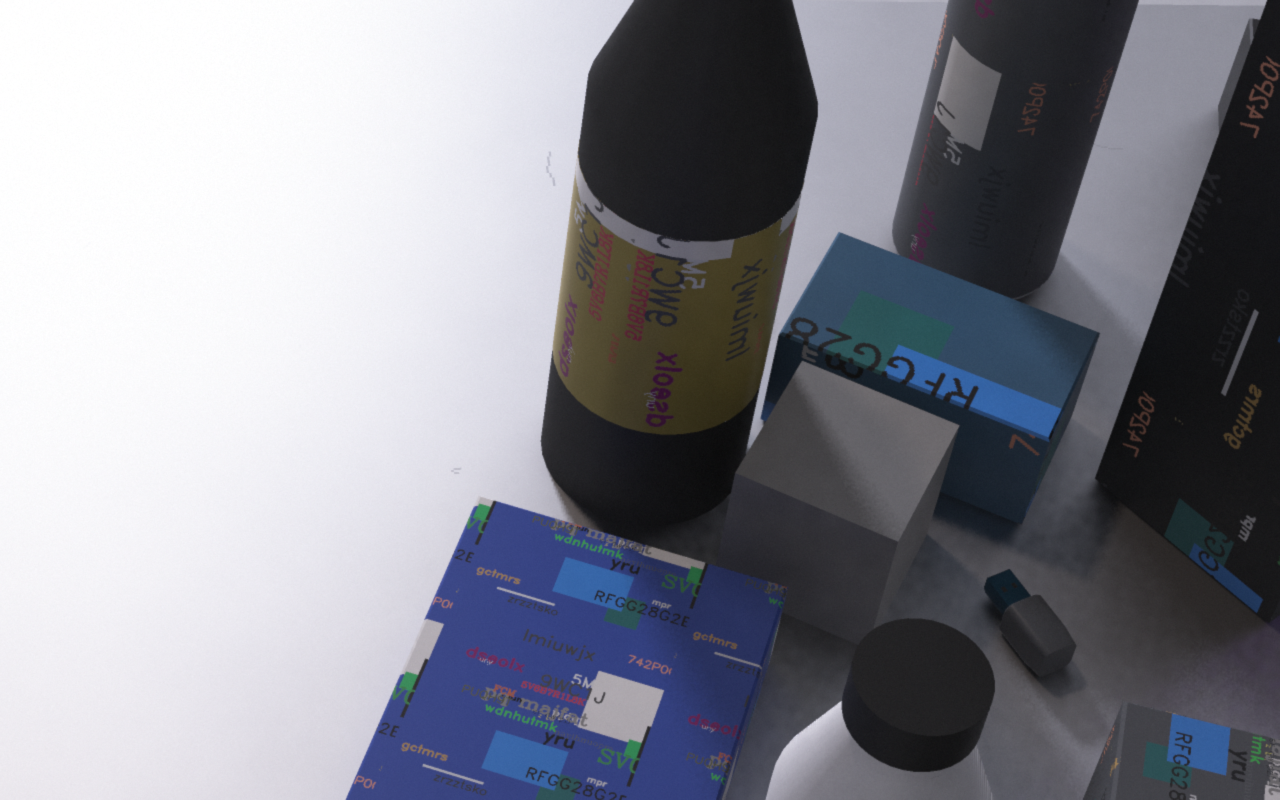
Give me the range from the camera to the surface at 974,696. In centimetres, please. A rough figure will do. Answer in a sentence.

From the viewpoint of this photo, the surface at 974,696 is 57 centimetres away.

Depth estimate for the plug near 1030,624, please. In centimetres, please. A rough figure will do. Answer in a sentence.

The camera sees the plug near 1030,624 at a depth of 77 centimetres.

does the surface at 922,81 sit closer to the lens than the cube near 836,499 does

No

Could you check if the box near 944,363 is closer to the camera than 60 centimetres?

No

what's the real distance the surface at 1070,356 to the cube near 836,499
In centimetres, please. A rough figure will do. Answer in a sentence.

The surface at 1070,356 and the cube near 836,499 are 10 centimetres apart.

